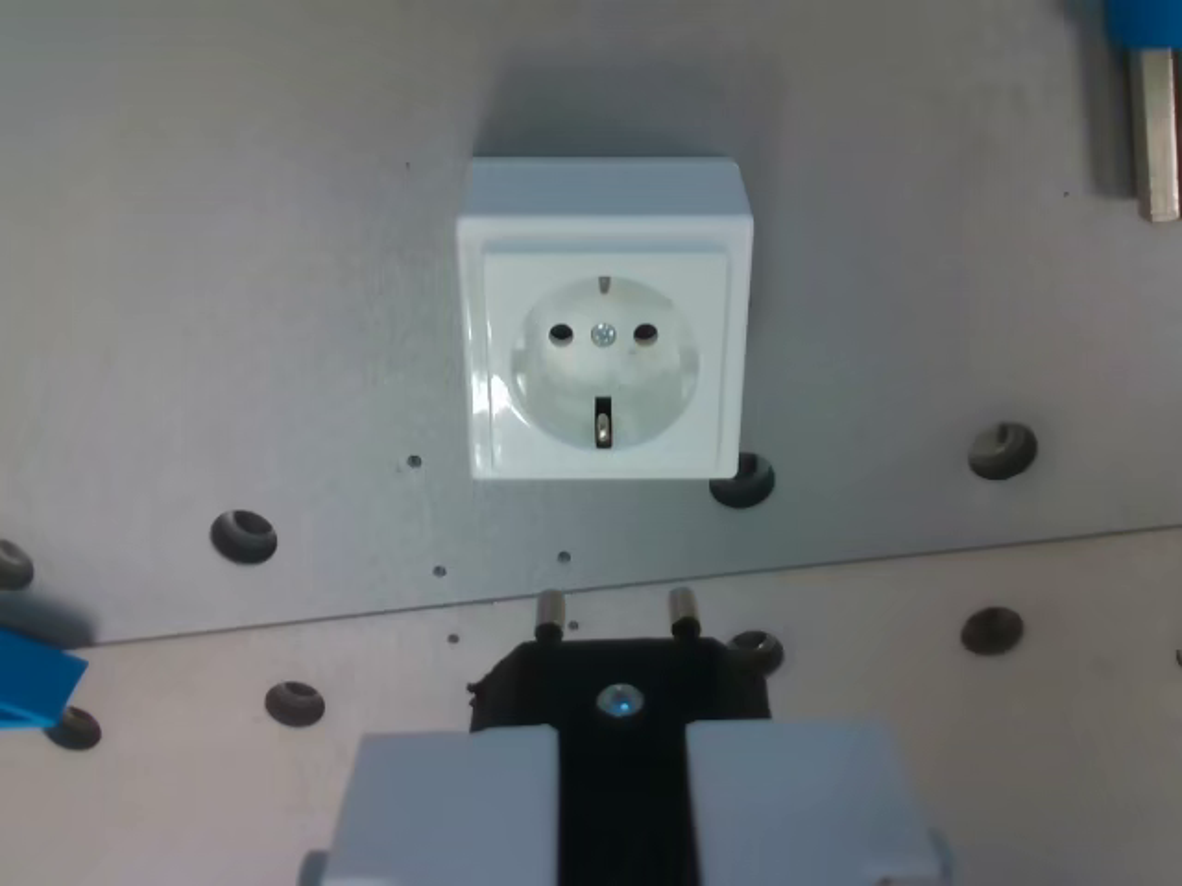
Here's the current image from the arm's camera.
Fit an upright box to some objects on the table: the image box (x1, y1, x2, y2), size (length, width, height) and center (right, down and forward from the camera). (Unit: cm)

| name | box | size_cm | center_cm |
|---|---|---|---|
| white power socket | [458, 159, 754, 480] | [6.1, 5.8, 5.3] | [0.3, -3.1, 25.4] |

